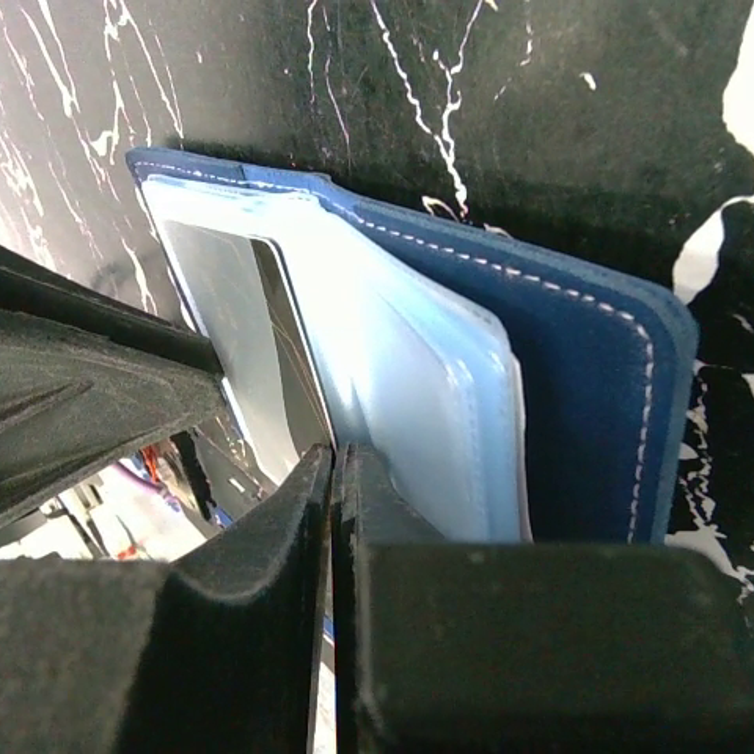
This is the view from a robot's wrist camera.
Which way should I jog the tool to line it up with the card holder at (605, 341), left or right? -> It's right for the card holder at (605, 341).
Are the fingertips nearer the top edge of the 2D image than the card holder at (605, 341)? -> No.
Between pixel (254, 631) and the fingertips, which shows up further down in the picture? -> In the picture, pixel (254, 631) appears further down.
